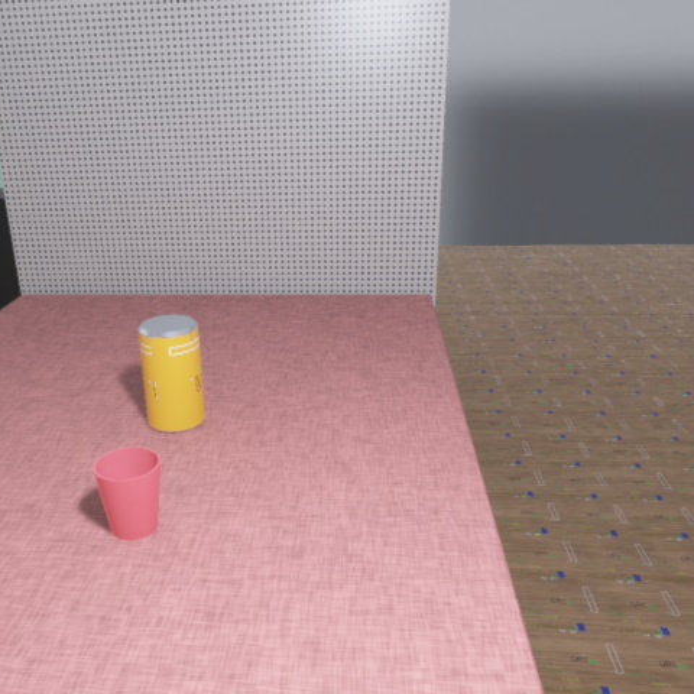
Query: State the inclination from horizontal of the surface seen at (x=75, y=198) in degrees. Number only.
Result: 90
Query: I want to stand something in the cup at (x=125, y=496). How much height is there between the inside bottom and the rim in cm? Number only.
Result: 5.7
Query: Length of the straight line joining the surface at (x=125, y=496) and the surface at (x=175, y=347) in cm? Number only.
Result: 21.0
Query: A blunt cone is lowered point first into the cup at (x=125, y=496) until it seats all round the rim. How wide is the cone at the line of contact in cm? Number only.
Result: 5.4
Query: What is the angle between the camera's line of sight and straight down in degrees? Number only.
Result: 68
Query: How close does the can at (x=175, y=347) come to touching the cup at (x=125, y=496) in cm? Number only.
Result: 14.3
